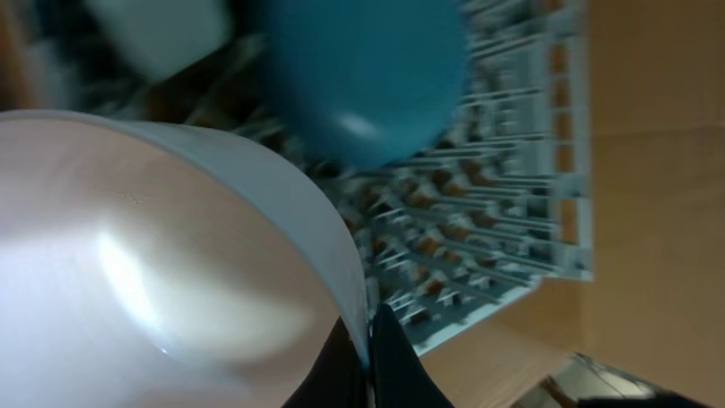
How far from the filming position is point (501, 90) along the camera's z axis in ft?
1.536

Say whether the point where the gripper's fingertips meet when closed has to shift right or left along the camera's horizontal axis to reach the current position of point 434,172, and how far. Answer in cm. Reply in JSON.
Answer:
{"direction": "right", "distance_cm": 8.7}

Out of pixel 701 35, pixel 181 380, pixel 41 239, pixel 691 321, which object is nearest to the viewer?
pixel 41 239

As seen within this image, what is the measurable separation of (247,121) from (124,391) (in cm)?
22.8

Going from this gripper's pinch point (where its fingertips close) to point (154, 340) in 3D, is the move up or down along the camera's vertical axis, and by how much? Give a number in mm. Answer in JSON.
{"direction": "down", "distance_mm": 21}

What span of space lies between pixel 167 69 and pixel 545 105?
41.8 cm

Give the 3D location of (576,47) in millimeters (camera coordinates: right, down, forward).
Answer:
(243, -174, 409)

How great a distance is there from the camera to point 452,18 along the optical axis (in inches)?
11.53

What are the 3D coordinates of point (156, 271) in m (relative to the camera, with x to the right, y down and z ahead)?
(-0.079, 0.027, 0.143)

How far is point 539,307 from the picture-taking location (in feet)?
1.940

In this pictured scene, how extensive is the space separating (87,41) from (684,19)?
0.641m

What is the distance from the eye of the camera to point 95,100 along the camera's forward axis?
0.258m

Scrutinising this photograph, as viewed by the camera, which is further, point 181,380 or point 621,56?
point 621,56

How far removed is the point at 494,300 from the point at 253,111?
0.348 m

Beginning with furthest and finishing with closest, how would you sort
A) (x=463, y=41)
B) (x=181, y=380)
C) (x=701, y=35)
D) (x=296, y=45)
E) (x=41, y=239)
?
(x=701, y=35) > (x=463, y=41) > (x=296, y=45) > (x=181, y=380) > (x=41, y=239)

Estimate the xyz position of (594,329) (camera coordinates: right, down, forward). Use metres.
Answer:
(0.418, 0.226, 0.647)

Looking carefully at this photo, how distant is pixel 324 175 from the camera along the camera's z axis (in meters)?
0.353

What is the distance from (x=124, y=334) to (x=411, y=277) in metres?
0.323

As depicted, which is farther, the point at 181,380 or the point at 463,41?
the point at 463,41

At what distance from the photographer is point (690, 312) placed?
51.7 centimetres

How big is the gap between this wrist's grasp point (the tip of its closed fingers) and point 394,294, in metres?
0.327

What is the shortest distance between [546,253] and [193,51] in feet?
1.551

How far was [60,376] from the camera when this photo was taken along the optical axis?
12.5 centimetres

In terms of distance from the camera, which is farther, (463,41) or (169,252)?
(463,41)

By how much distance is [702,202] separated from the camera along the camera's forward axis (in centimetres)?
47.6

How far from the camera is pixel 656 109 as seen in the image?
497 millimetres

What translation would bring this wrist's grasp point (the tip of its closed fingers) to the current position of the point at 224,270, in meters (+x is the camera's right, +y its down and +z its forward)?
(-0.052, -0.008, 0.047)
